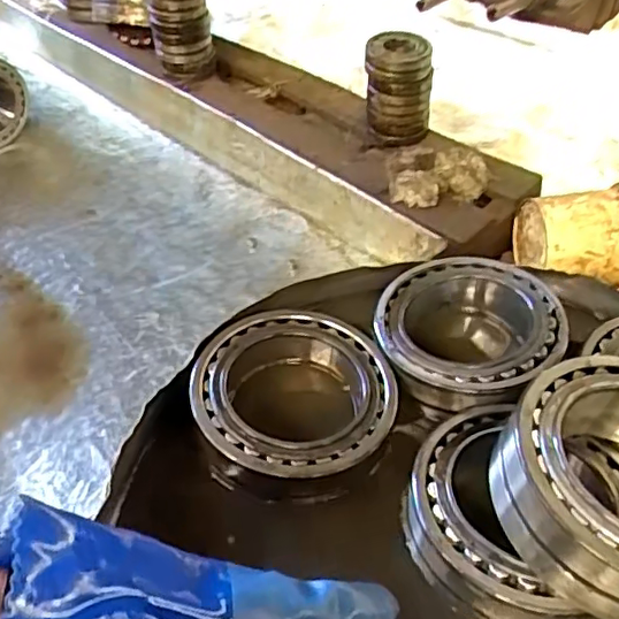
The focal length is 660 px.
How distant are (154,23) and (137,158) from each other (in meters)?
0.297

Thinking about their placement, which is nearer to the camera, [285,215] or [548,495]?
[548,495]

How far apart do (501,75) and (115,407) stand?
1315 mm

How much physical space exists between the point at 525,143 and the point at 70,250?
0.919m

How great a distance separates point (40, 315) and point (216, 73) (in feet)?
2.213

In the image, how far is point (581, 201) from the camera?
0.981 m

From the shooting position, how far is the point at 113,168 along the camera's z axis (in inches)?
44.14

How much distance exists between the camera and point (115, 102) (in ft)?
3.955

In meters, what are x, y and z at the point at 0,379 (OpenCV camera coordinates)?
(-0.395, 0.089, 0.847)

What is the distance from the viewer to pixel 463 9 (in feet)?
5.312

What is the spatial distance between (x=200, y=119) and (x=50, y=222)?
0.298 meters

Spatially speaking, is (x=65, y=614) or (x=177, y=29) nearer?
(x=65, y=614)

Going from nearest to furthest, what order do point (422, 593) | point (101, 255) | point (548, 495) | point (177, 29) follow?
1. point (548, 495)
2. point (422, 593)
3. point (101, 255)
4. point (177, 29)

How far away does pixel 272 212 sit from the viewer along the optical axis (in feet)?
3.435

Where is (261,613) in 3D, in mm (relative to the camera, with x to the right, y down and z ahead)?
(-23, 149, 324)

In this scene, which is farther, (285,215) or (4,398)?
(285,215)

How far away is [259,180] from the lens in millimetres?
1070

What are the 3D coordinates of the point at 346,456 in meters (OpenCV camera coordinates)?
(0.028, 0.110, 0.496)

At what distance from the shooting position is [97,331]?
0.898 meters

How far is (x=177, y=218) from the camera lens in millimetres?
1048

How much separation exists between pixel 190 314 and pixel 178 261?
10.1 centimetres

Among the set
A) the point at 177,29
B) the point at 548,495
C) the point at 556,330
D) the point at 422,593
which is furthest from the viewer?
the point at 177,29

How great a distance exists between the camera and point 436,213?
107.6 cm
